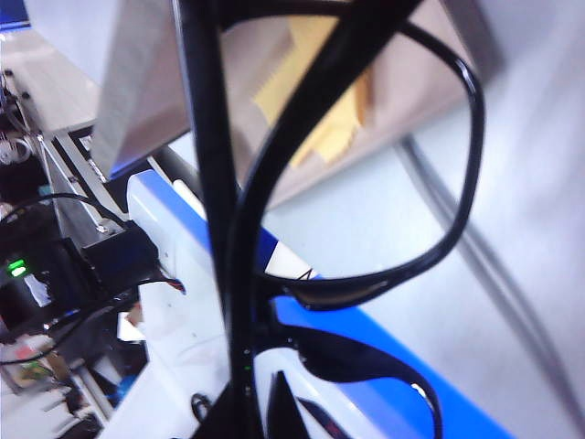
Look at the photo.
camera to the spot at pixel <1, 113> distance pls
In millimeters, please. 3840 millimeters from the camera.
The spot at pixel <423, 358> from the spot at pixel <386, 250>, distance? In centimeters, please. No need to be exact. Close to 6 centimeters.
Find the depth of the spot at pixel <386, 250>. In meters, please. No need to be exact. I'd estimate 0.20 meters.
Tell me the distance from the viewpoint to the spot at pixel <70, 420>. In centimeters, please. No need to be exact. The spot at pixel <70, 420> sits about 303 centimeters away.
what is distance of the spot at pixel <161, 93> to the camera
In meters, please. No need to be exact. The spot at pixel <161, 93> sits about 0.14 meters away.
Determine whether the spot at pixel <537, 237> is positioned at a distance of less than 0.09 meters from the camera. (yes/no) no
